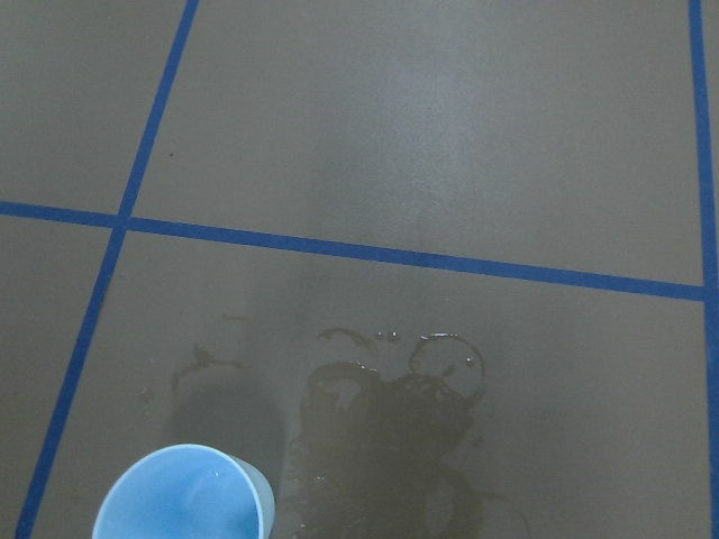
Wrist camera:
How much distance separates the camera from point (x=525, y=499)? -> 30.3 cm.
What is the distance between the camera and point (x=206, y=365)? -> 32.9 cm.
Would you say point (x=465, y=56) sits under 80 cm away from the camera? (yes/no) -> Yes.
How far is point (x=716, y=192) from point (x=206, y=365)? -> 36.5 cm.
